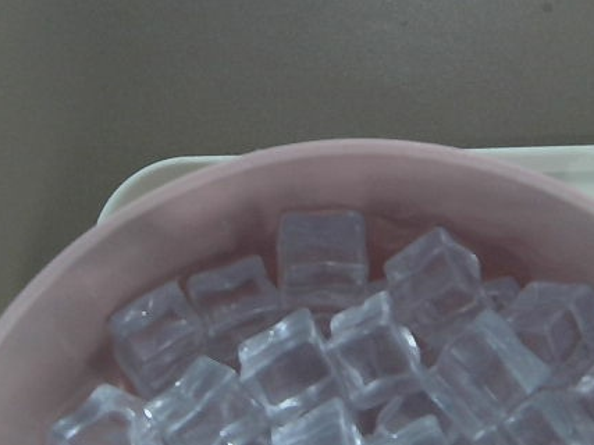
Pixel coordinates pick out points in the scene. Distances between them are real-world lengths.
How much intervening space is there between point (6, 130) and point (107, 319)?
0.376ft

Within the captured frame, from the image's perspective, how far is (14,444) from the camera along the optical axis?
6.53 inches

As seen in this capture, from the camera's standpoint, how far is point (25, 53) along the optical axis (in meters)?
0.25

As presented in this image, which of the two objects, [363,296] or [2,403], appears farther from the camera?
[363,296]

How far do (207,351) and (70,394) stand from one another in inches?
1.52

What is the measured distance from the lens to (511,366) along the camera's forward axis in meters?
0.17

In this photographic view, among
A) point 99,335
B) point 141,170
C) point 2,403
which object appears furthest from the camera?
point 141,170

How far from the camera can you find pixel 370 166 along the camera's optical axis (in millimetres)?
163

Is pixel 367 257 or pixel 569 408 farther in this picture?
pixel 367 257

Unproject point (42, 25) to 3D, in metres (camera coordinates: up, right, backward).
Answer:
(0.079, -0.102, -0.253)

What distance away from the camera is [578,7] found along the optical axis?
0.24 metres

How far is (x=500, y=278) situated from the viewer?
189mm

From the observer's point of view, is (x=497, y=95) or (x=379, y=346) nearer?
(x=379, y=346)

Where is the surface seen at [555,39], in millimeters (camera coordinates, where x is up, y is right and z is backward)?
(70, 99, -241)

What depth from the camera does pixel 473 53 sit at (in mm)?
243

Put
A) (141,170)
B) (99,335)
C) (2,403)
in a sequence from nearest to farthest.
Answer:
(2,403) → (99,335) → (141,170)

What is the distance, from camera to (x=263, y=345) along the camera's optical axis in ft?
0.59

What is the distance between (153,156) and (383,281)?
10.7 centimetres

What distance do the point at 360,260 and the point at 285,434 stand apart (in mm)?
52

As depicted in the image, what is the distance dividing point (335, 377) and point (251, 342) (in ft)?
0.08

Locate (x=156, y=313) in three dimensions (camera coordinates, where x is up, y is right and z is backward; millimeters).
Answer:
(-25, -39, -182)

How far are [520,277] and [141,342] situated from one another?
0.360ft

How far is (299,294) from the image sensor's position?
0.613ft
